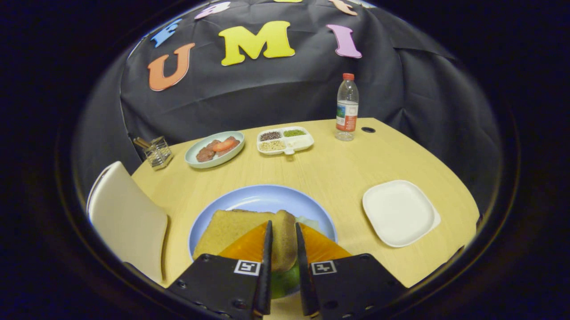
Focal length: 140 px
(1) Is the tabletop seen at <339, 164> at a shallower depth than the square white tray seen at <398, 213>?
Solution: No.
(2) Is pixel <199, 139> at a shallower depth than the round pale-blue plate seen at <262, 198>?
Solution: No.
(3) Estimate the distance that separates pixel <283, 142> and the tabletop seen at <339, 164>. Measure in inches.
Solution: About 6.9 in.
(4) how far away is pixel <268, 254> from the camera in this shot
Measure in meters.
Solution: About 0.081 m.
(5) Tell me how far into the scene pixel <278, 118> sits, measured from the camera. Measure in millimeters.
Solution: About 676 mm.
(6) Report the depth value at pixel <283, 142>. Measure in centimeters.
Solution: About 41.0 cm.
